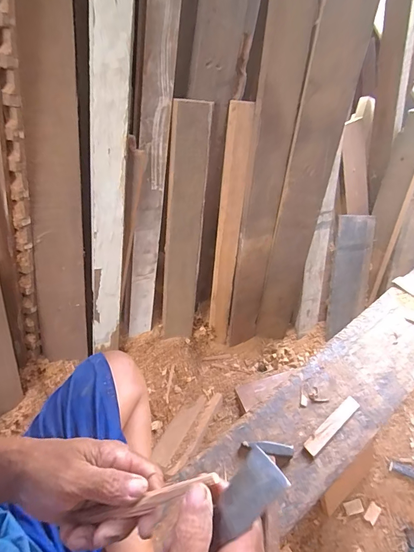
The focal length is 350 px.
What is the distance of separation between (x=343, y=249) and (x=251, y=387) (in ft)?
1.985

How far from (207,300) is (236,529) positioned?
3.408ft

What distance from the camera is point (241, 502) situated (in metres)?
0.252

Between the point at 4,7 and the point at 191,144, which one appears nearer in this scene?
the point at 4,7

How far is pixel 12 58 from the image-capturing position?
603 mm

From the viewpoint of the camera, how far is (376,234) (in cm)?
125.0

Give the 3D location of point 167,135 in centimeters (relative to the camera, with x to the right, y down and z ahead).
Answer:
(-9.6, -34.6, 85.5)

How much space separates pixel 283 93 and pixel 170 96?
285 mm

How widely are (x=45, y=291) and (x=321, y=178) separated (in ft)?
2.643

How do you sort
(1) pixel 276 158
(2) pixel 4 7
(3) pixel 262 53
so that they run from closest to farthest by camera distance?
(2) pixel 4 7, (3) pixel 262 53, (1) pixel 276 158

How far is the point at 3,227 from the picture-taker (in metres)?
0.764

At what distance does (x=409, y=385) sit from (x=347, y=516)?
0.626 m

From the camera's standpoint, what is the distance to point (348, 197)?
1266 mm

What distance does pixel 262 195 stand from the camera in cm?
99.4

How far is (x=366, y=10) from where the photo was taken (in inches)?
30.17

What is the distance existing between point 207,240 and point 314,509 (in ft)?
3.060

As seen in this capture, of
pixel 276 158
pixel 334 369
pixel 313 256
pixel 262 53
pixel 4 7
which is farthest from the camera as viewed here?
pixel 313 256

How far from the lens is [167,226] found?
0.979 m

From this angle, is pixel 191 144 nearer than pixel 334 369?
No

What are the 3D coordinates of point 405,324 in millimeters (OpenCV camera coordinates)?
(481, 119, 829)

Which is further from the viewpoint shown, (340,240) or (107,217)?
(340,240)

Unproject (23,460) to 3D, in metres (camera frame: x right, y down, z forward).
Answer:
(-0.154, 0.156, 0.291)

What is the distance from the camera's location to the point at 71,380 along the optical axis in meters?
0.586
